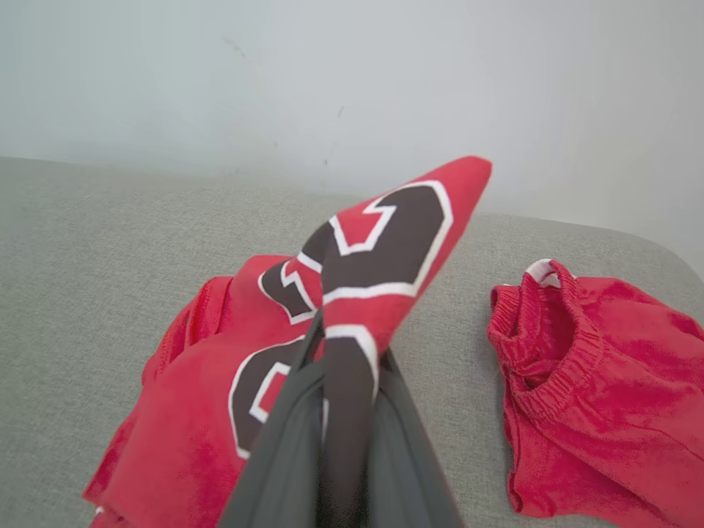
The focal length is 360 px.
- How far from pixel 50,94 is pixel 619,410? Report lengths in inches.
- 37.6 inches
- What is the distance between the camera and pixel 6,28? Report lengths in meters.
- 0.611 meters
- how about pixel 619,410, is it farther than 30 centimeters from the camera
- no
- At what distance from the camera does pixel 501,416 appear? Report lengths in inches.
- 8.5 inches
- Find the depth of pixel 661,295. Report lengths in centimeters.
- 28.9 centimeters
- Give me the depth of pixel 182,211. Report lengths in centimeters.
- 38.9 centimeters
